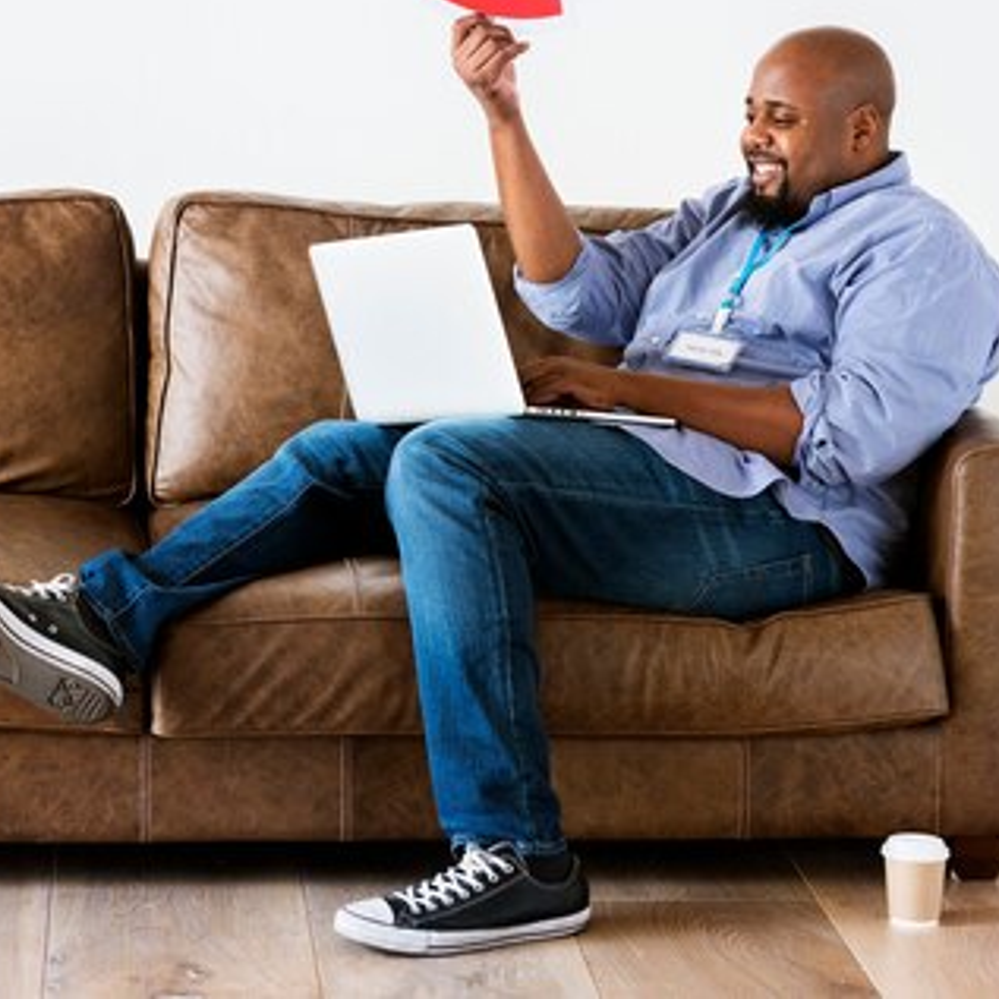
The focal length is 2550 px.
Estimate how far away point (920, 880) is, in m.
2.928
